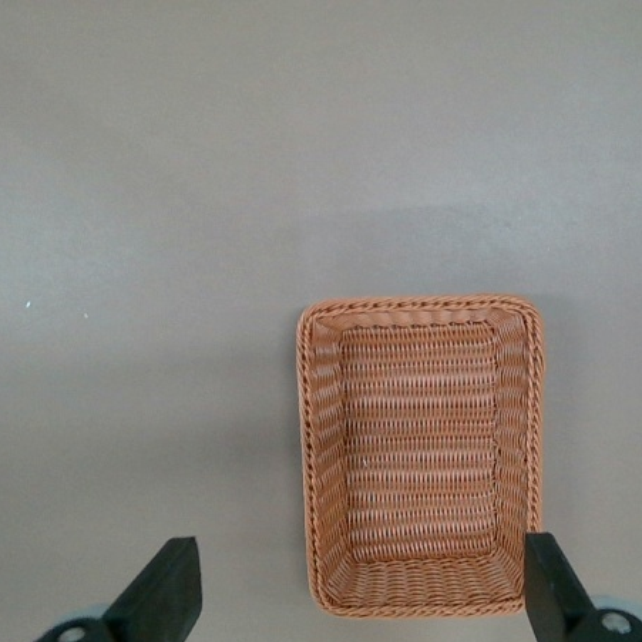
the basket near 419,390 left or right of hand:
right
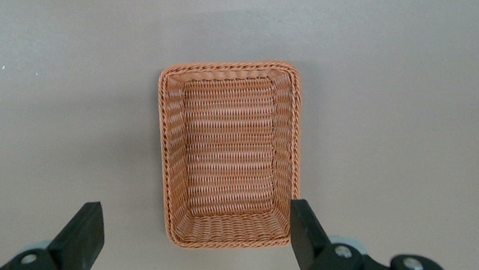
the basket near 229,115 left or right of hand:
right
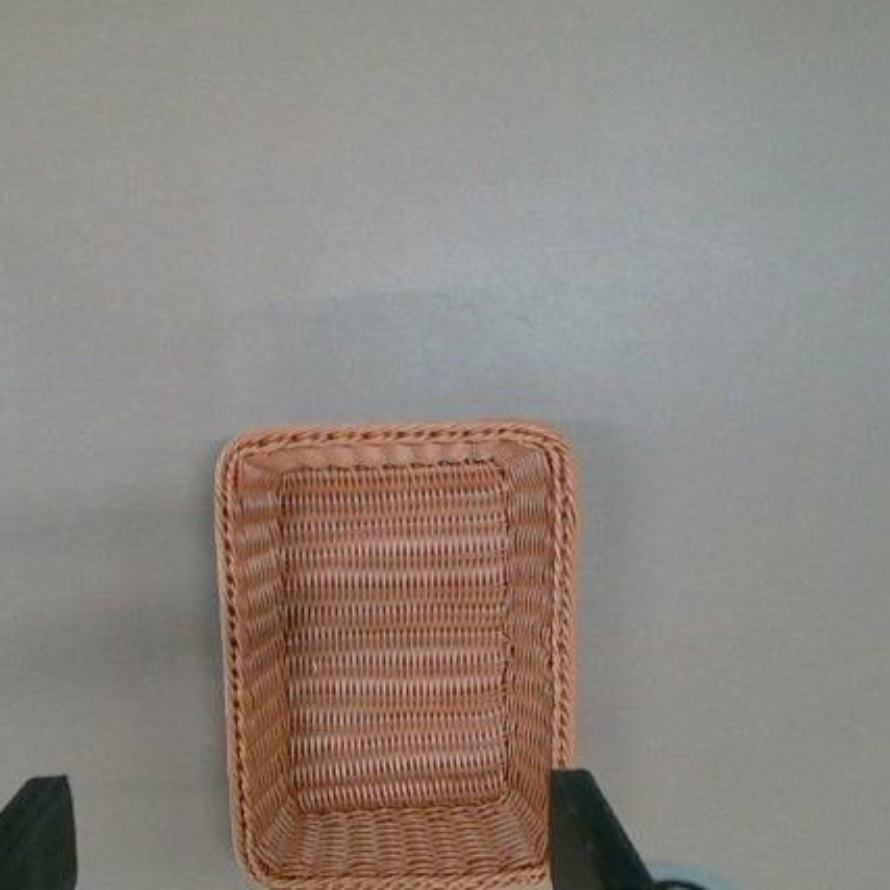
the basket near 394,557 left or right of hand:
right
